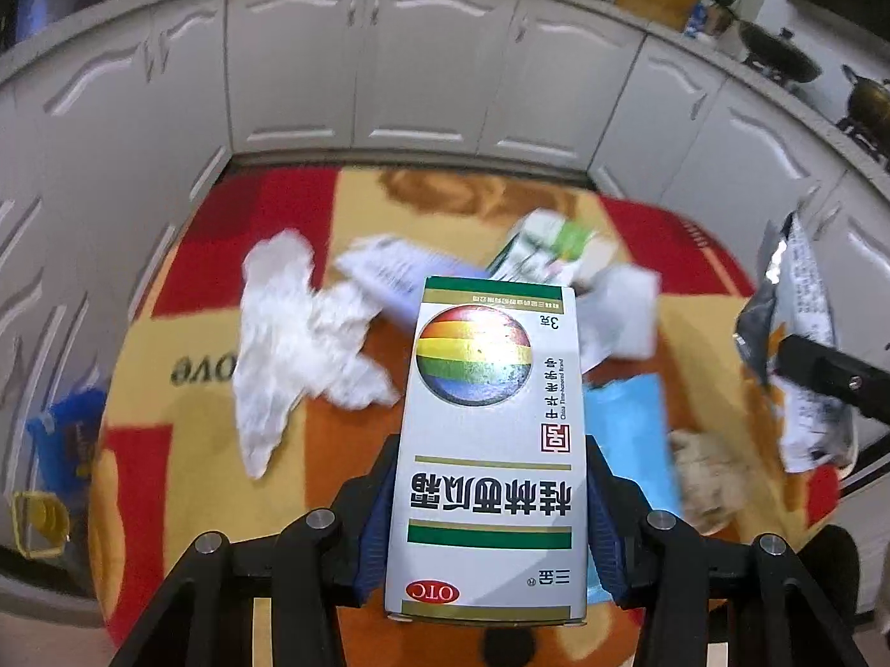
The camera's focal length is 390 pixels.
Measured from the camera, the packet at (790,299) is 5 in away.
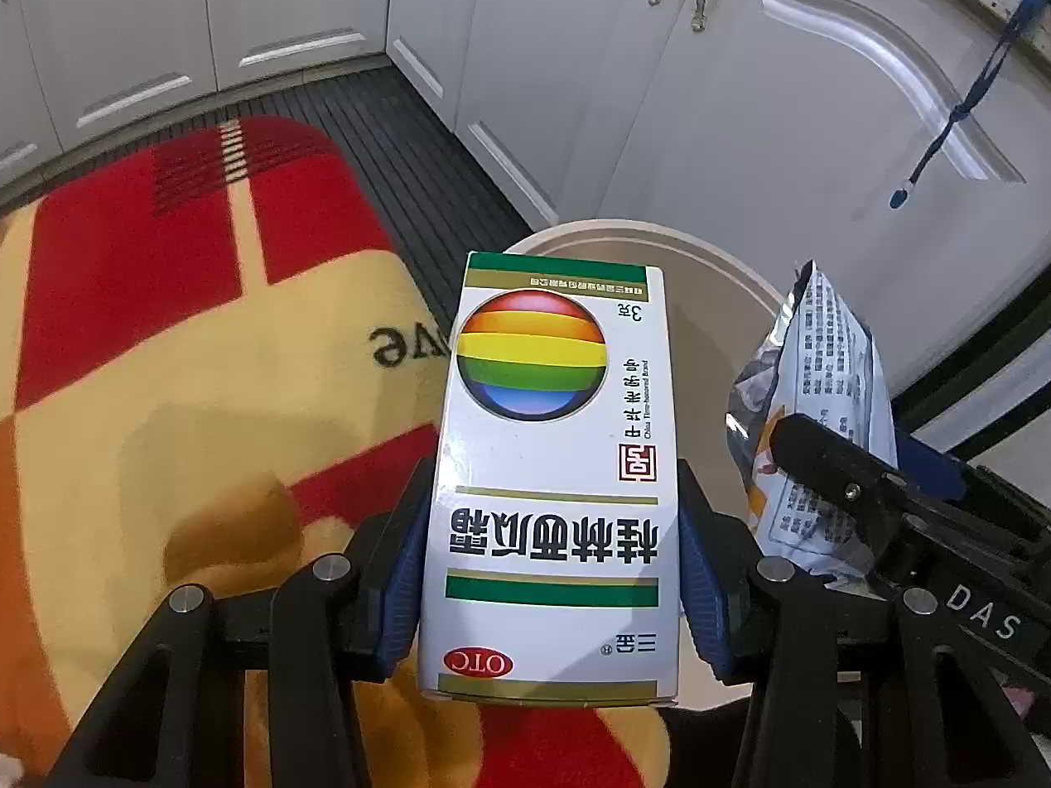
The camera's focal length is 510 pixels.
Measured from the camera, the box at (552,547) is 4 in away.
